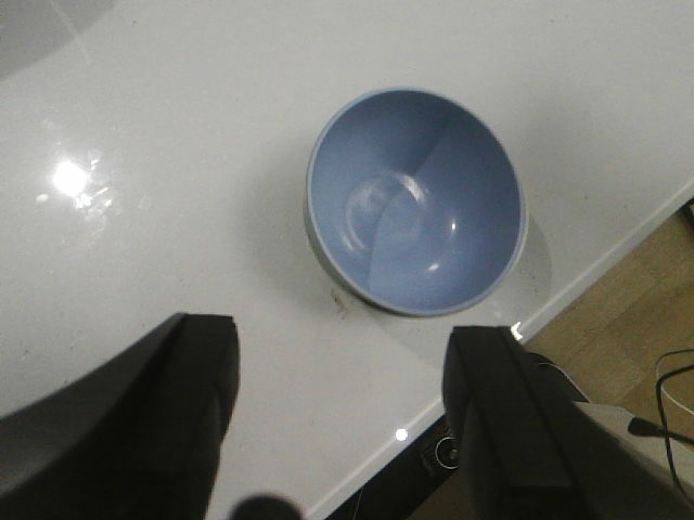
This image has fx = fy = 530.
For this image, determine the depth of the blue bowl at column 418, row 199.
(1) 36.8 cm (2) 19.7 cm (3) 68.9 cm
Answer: (1)
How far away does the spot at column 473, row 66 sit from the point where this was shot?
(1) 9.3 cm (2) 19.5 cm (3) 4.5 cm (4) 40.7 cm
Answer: (4)
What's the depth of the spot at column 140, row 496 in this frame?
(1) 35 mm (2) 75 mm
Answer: (2)
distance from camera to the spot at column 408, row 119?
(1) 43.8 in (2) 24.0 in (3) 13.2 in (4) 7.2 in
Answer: (3)
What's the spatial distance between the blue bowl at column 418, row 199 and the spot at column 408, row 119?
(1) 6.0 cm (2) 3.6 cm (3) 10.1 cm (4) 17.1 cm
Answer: (1)
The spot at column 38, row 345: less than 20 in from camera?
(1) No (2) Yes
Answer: (2)
